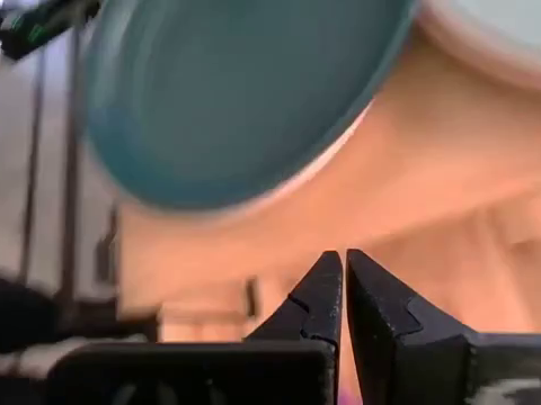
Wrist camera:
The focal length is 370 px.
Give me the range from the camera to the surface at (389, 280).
8.1 centimeters.

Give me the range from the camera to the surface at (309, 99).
16.5 centimeters.

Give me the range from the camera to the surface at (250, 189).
16.2 centimeters.

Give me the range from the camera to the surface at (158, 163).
19.5 centimeters.

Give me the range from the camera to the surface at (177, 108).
20.0 centimeters.

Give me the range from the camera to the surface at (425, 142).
15.6 centimeters.

